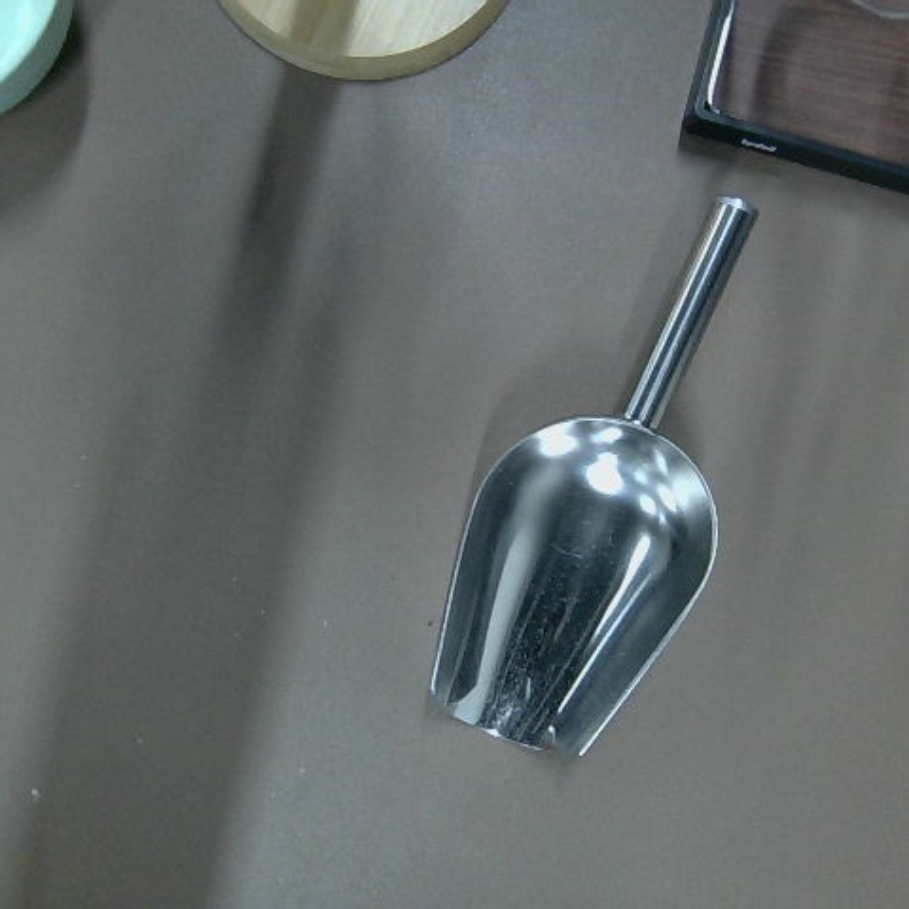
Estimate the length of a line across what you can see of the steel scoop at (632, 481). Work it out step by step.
True size: about 7.9 cm
Edge pixels: (550, 425), (716, 538)
Size in the image = sqrt((716 - 550)^2 + (538 - 425)^2) = 201 px
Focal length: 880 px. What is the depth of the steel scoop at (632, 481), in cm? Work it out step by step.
Distance = focal length * true size / size in the image = 880 * 7.9 / 201 = 34.6 cm
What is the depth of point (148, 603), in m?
0.38
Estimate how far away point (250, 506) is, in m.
0.38
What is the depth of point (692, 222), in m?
0.39
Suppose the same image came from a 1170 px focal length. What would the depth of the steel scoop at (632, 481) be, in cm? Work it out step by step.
Distance = focal length * true size / size in the image = 1170 * 7.9 / 201 = 46.0 cm
